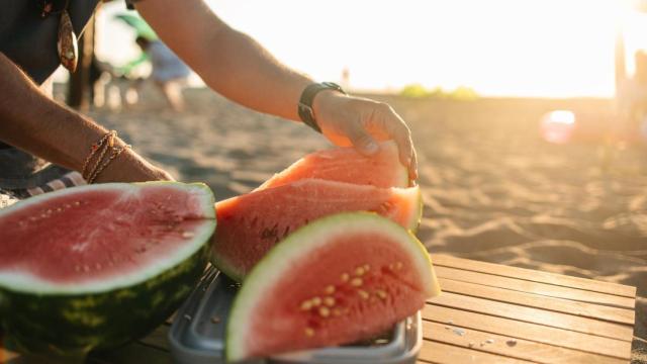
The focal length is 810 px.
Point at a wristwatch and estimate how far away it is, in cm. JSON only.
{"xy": [310, 98], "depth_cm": 104.5}
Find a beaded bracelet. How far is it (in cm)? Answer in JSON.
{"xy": [101, 159], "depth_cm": 87.8}
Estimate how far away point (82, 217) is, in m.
0.754
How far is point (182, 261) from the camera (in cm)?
71.1
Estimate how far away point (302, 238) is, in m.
0.720
